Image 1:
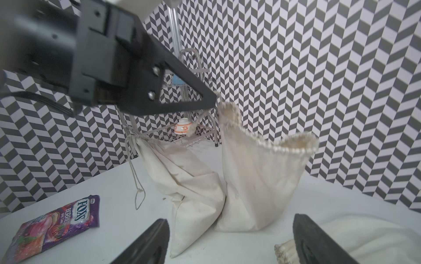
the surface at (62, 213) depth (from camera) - 41.9 centimeters
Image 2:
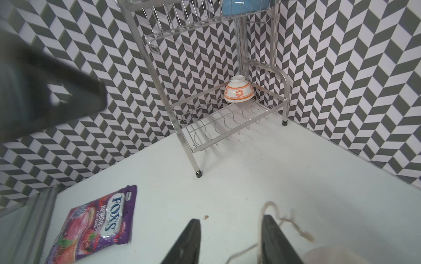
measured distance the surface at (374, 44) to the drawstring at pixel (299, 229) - 34.9 centimeters
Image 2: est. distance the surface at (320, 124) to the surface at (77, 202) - 73.2 centimeters
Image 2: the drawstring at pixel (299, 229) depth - 26.5 centimeters
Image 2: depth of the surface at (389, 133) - 30.9 centimeters
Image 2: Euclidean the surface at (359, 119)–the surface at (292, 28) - 26.8 centimeters
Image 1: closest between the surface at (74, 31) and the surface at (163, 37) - the surface at (74, 31)
